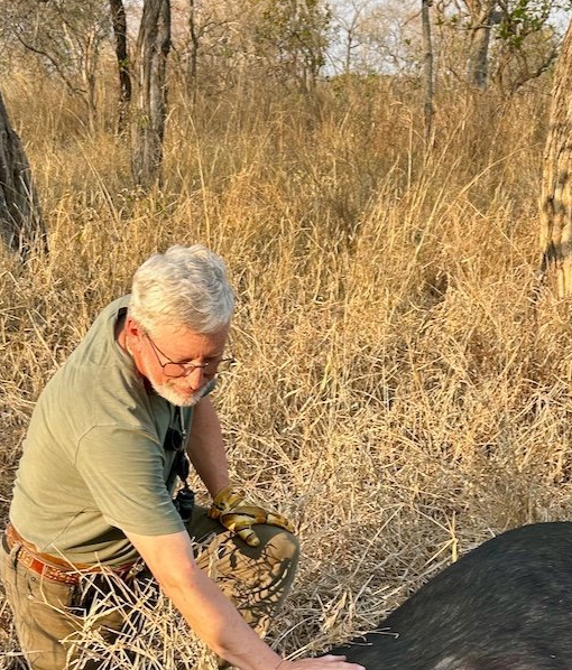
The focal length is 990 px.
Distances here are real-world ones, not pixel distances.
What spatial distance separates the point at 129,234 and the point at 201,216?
579 millimetres

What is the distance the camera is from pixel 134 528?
8.52 feet

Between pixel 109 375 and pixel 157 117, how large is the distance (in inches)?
188

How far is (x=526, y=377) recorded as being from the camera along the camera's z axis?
4.71 metres

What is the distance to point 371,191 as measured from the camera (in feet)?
23.0

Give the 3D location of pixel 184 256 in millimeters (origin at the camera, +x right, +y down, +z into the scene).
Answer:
(-273, -208, 2730)

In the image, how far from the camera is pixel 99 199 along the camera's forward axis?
6.62 m

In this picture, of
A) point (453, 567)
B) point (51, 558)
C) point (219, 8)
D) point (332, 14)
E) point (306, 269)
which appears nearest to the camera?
point (453, 567)

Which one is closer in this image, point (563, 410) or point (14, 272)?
point (563, 410)

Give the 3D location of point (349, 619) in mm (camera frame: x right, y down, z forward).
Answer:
(210, 944, 3185)

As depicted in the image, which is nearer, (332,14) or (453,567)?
(453,567)

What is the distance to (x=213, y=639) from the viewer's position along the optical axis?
245 cm

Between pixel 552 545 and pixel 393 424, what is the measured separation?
5.87ft

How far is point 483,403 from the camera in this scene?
4.44 m

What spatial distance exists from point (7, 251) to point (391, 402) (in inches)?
99.5

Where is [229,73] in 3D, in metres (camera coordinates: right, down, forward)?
(-0.64, -2.97, 11.82)

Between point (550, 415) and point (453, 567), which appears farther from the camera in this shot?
point (550, 415)

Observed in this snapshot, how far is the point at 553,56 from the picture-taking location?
11713mm

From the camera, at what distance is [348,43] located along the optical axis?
17.2 m

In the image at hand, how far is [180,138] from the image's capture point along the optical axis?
8.38 metres

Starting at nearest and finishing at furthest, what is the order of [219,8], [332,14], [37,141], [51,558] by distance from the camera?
[51,558], [37,141], [332,14], [219,8]

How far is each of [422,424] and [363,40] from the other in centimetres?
2153

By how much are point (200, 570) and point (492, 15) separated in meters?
10.1
